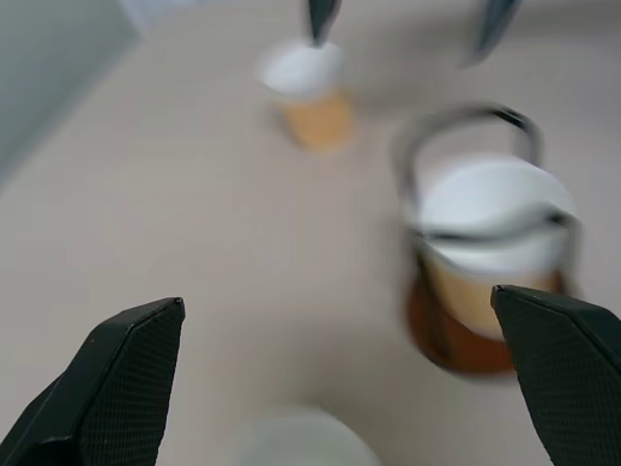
| the spot at (517, 365)-the spot at (67, 421) closer to camera | the spot at (67, 421) |
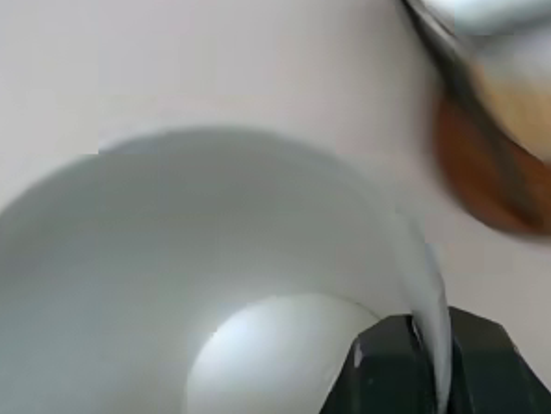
| the spot at (255, 318)-the spot at (479, 372) closer to camera | the spot at (479, 372) |
